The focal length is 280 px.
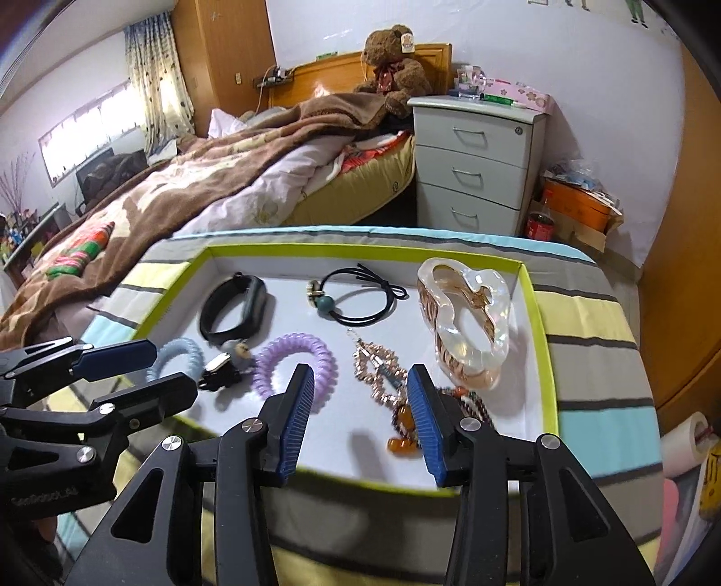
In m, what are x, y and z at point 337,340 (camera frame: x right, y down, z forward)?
(-0.014, 0.025, 0.184)

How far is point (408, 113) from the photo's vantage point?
31.10 inches

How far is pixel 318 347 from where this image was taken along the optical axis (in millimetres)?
173

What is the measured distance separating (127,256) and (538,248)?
704 millimetres

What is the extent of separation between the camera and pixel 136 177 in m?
1.194

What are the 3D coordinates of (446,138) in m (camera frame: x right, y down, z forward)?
(0.273, -0.512, 0.723)

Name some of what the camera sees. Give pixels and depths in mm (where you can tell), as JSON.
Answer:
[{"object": "rose-gold clip", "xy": [379, 370], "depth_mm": 160}, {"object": "beaded bracelet", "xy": [401, 444]}, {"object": "grey drawer chest", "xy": [473, 167], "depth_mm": 731}, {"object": "bed", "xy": [203, 189], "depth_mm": 639}]

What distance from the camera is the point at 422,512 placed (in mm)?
105

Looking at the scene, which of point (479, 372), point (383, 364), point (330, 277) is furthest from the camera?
point (330, 277)

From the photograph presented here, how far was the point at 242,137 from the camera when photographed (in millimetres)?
1035

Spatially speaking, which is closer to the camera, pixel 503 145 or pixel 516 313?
pixel 516 313

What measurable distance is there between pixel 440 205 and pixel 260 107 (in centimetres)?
168.9

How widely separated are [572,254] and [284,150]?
699 millimetres

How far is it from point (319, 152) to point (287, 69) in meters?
1.395

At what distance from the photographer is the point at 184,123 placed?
5.789 ft

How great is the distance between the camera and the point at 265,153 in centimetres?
75.6

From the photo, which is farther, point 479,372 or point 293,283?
point 293,283

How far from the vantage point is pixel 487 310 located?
5.70 inches
